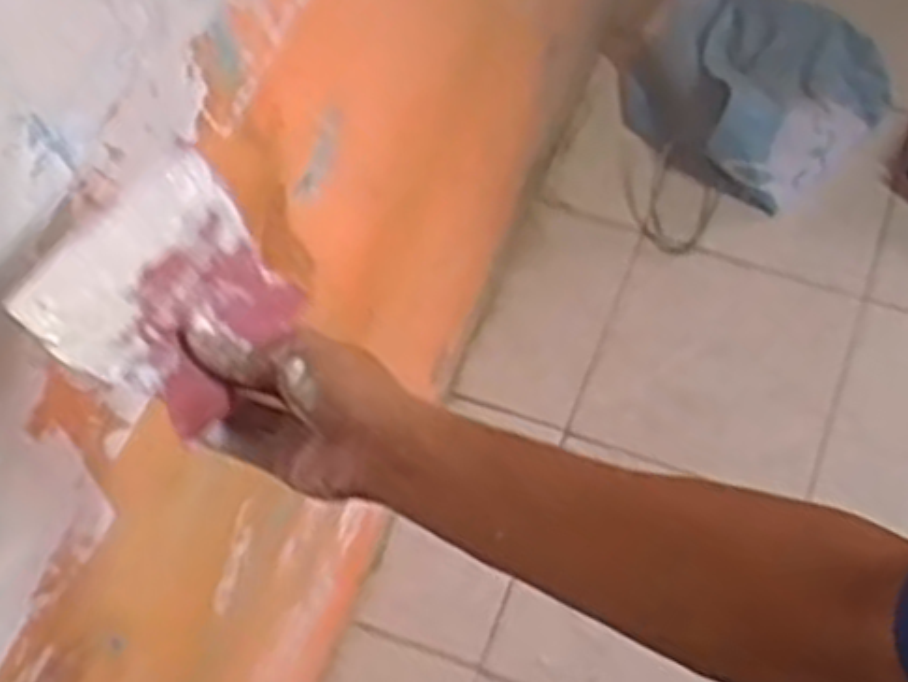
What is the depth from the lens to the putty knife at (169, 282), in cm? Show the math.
Edges: (49, 354), (221, 181)
Actual size across the view ≈ 11.5 cm
Size in pixels = √((221 − 49)² + (354 − 181)²) = 244 px
Focal length ≈ 1230 px
Distance = focal length × actual size / size in pixels = 1230 × 11.5 / 244 = 58.0 cm
